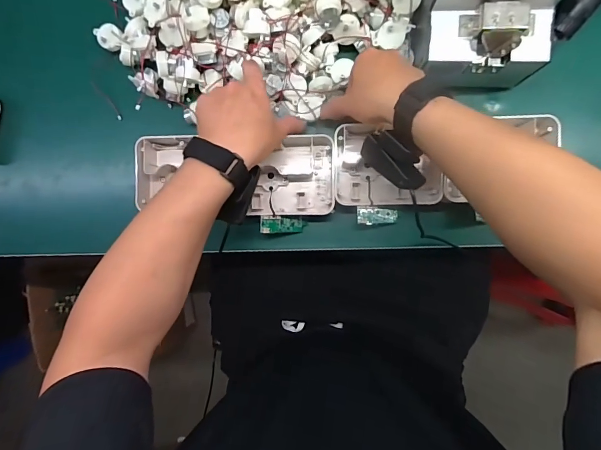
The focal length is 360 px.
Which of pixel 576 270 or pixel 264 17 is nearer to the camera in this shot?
pixel 576 270

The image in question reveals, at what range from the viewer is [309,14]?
0.44 metres

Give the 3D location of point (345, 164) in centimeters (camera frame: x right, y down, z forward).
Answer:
(5.8, -7.8, 47.5)

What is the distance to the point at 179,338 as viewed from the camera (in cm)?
103.7

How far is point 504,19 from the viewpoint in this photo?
1.217ft

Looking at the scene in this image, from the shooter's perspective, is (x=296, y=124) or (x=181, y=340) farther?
(x=181, y=340)

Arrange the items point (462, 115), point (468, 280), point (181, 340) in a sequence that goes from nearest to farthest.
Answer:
point (462, 115)
point (468, 280)
point (181, 340)

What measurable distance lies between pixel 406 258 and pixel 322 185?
211 mm

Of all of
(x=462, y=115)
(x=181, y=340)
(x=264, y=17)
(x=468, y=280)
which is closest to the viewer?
(x=462, y=115)

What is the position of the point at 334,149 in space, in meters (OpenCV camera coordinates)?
(0.041, -0.091, 0.446)

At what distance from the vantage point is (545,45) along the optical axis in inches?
15.32

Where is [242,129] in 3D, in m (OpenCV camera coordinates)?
(-0.059, -0.096, 0.365)

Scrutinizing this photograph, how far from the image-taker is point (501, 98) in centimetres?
48.0

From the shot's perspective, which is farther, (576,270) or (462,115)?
(462,115)

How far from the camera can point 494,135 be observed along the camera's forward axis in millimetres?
306

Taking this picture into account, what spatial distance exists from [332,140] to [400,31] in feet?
0.49

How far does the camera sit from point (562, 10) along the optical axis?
426 mm

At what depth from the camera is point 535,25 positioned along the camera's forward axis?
0.39 metres

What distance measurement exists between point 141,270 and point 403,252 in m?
0.42

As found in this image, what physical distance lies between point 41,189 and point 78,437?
0.41 m

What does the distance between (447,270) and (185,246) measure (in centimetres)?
40.7

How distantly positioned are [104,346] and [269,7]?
40.8cm

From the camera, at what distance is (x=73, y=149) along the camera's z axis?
1.683ft
